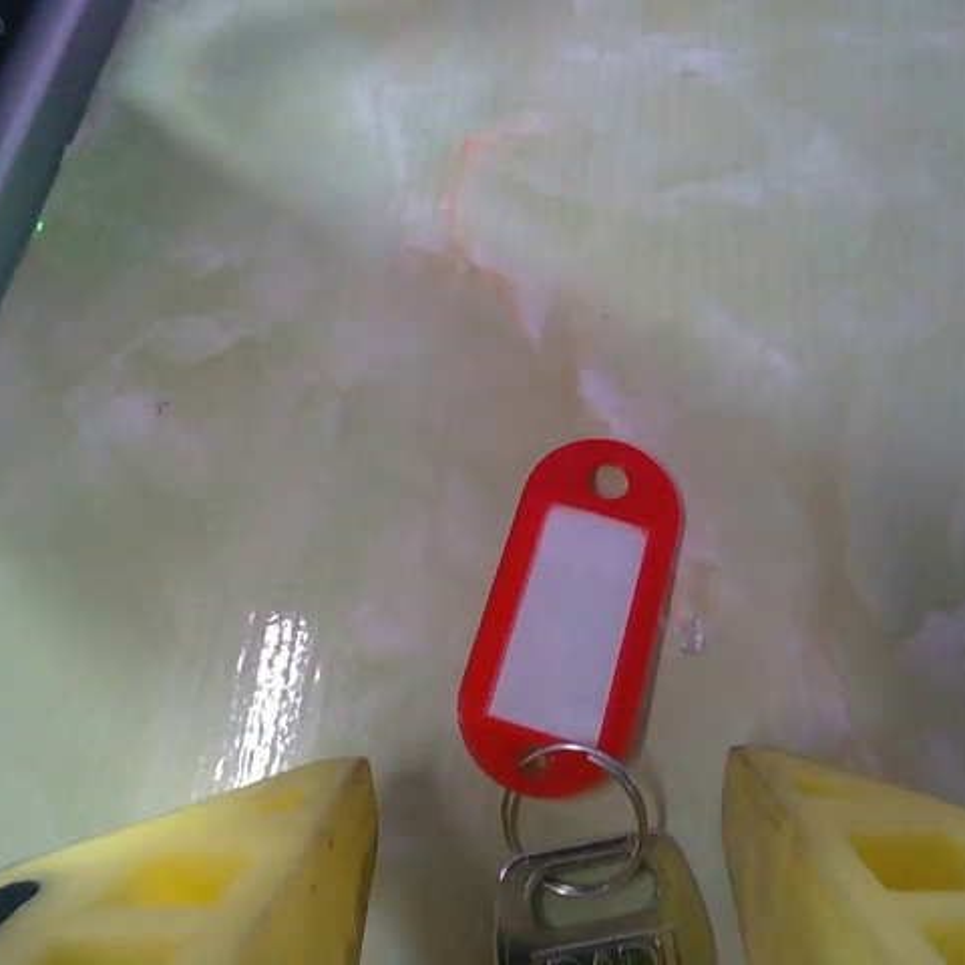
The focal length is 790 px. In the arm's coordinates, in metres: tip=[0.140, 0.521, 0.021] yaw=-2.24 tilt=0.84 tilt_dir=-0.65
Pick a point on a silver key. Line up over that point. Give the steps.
Silver key: at (604, 923)
Going straight down, the gripper lands at: (549, 791)
Error right in the image ≈ 0.005 m
Error up in the image ≈ -0.015 m
Image right, in the arm's axes = (cos(yaw), sin(yaw)) = (cos(-2.24), sin(-2.24)) = (-0.620, -0.784)
Image up, in the arm's axes = (-sin(yaw), cos(yaw)) = (0.784, -0.620)
Move = error right × image right + error up × image up = 0.005 × (-0.620, -0.784) + (-0.015) × (0.784, -0.620) = (-0.015, 0.005) m
Goal = tip + move = (0.140, 0.521) + (-0.015, 0.005) = (0.125, 0.526) m
Length of the move = √((-0.015)² + 0.005²) = 0.016 m
Lined up before the move (within 0.02 m)? 0.016 < 0.02, so yes
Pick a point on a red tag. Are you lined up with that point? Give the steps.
Red tag: at (569, 614)
Going straight down, the gripper lands at: (549, 791)
Error right in the image ≈ 0.002 m
Error up in the image ≈ 0.021 m
Image right, in the arm's axes = (cos(yaw), sin(yaw)) = (cos(-2.24), sin(-2.24)) = (-0.620, -0.784)
Image up, in the arm's axes = (-sin(yaw), cos(yaw)) = (0.784, -0.620)
Move = error right × image right + error up × image up = 0.002 × (-0.620, -0.784) + 0.021 × (0.784, -0.620) = (0.015, -0.015) m
Goal = tip + move = (0.140, 0.521) + (0.015, -0.015) = (0.155, 0.506) m
Length of the move = √(0.015² + (-0.015)²) = 0.021 m
Lined up (within 0.02 m)? 0.021 ≥ 0.02, so no
